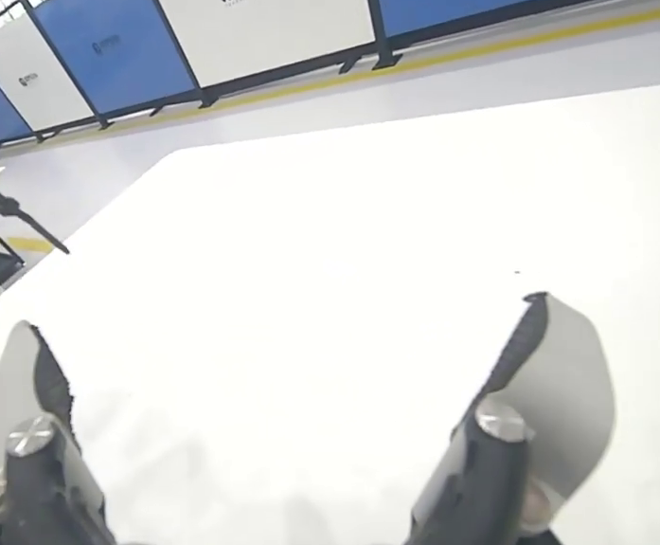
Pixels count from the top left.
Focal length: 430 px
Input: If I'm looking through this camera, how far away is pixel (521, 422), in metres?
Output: 0.076
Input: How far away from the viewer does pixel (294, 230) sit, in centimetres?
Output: 39.4
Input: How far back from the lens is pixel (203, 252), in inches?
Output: 16.4
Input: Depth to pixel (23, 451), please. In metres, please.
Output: 0.069
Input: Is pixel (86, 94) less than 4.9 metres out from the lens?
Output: yep
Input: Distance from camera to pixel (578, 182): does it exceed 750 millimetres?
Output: nope
